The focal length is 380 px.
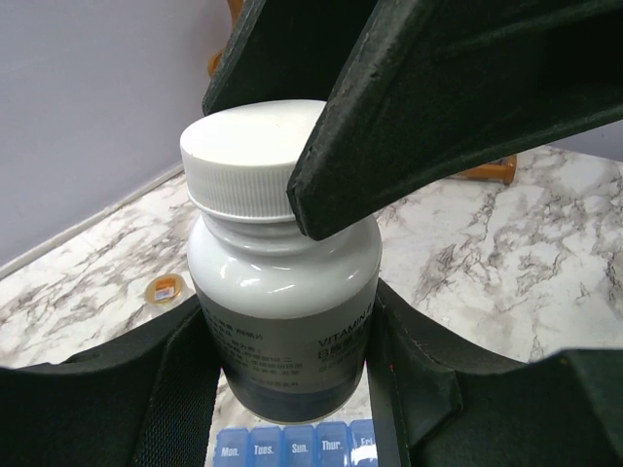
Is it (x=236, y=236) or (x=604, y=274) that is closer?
(x=236, y=236)

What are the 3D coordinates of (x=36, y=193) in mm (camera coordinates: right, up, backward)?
(-427, 70, -578)

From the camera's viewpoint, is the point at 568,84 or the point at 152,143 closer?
the point at 568,84

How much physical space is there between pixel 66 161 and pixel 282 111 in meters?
0.640

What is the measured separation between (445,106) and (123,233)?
2.030 feet

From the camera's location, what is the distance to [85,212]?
645 millimetres

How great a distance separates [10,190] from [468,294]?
64.3 centimetres

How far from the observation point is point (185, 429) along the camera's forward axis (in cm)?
9.3

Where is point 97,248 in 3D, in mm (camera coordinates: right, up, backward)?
(-331, -15, -577)

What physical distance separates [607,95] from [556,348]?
0.363m

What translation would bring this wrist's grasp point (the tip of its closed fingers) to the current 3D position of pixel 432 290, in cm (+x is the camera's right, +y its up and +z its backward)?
(14.3, -4.1, -29.0)

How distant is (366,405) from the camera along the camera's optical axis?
1.153 ft

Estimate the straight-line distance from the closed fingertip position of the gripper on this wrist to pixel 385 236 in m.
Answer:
0.380

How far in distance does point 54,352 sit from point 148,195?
0.311m

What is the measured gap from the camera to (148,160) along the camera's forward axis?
2.274 ft

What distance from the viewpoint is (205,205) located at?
0.076 meters

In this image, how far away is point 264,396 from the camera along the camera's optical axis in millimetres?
108

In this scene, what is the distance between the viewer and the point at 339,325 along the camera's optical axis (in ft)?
0.300

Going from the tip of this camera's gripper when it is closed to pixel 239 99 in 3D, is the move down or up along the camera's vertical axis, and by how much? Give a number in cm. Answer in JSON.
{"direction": "up", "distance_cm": 5.3}

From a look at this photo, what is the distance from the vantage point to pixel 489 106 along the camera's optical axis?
0.077 meters

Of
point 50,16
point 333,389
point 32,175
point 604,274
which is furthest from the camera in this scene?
point 32,175

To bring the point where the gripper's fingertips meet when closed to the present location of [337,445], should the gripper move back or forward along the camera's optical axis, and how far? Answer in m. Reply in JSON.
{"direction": "forward", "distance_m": 0.159}

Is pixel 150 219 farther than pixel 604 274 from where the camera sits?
Yes

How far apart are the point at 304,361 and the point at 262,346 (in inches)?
0.46

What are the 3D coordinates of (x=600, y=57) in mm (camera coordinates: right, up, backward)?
(61, 39, -81)

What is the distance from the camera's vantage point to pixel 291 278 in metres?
0.082

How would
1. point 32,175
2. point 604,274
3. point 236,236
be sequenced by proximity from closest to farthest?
point 236,236
point 604,274
point 32,175
